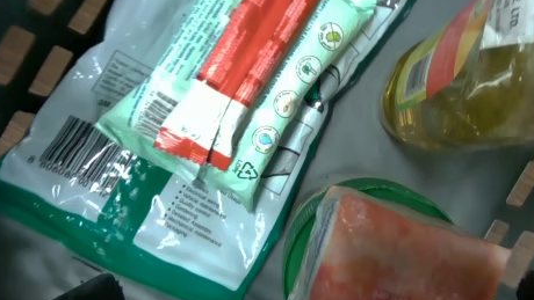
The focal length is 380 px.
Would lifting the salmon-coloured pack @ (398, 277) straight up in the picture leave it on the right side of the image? Yes
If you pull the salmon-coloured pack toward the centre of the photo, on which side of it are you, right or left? Left
